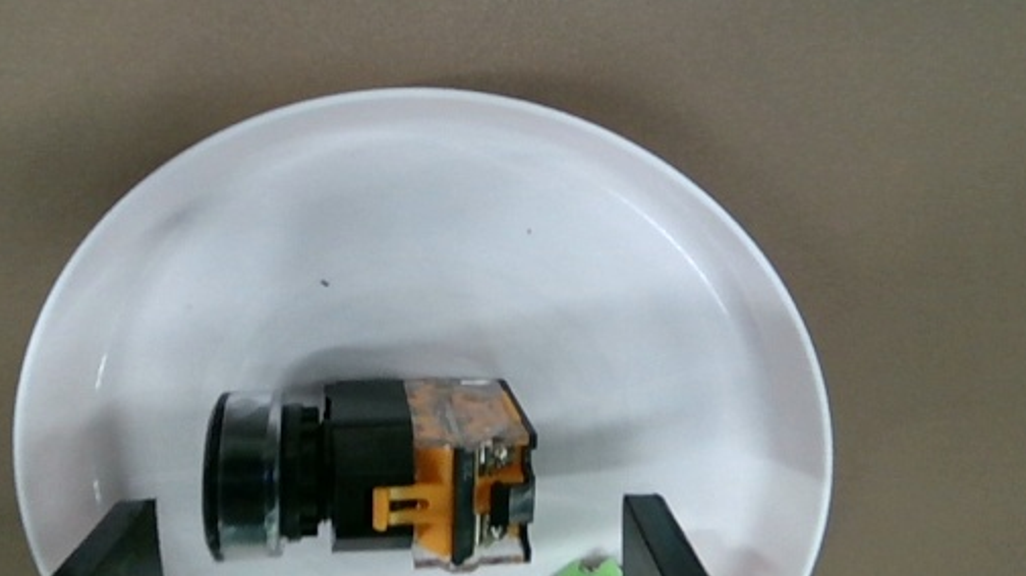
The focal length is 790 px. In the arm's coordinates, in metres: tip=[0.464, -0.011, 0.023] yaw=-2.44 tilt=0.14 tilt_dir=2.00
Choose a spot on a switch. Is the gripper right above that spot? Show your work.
Switch: pixel (377, 471)
Going straight down, the gripper lands at: (390, 511)
Error right in the picture ≈ -0.002 m
Error up in the picture ≈ 0.012 m
Picture right, in the arm's axes = (cos(yaw), sin(yaw)) = (cos(-2.44), sin(-2.44)) = (-0.764, -0.645)
Picture up, in the arm's axes = (-sin(yaw), cos(yaw)) = (0.645, -0.764)
Move = error right × picture right + error up × picture up = -0.002 × (-0.764, -0.645) + 0.012 × (0.645, -0.764) = (0.009, -0.008) m
Target = tip + move = (0.464, -0.011) + (0.009, -0.008) = (0.473, -0.019) m
Length of the move = √(0.009² + (-0.008)²) = 0.012 m
Lined up (within 0.02 m)? 0.012 < 0.02, so yes
